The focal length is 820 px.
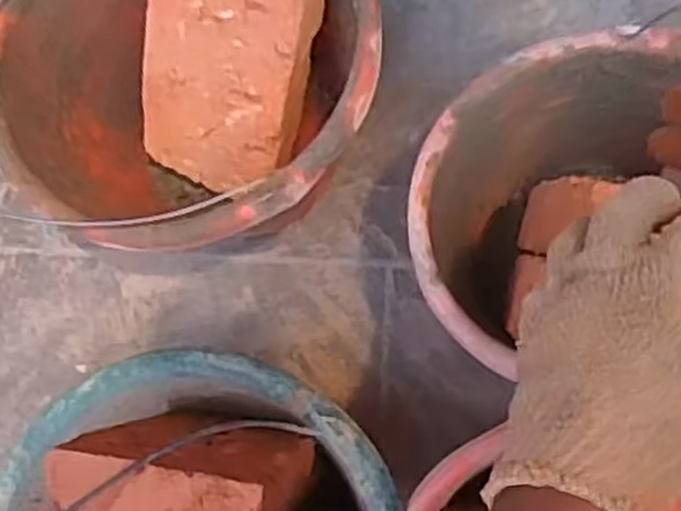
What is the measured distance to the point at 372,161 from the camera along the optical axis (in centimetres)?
68.5

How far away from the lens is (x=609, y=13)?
0.677 meters

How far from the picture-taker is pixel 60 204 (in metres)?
0.548

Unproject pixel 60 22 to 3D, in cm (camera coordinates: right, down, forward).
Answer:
(-17.4, -14.3, 58.8)

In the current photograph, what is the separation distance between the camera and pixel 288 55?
1.872 ft

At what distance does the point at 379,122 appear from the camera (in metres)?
0.685

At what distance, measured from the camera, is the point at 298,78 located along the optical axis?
1.933 ft

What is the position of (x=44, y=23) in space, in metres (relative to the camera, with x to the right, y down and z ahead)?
(-0.182, -0.140, 0.581)

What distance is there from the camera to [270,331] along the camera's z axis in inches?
26.42

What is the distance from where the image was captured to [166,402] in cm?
55.7

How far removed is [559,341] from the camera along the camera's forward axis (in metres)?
0.318

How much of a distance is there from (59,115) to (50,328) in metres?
0.181

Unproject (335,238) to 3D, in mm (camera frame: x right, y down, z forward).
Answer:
(-1, -10, 673)
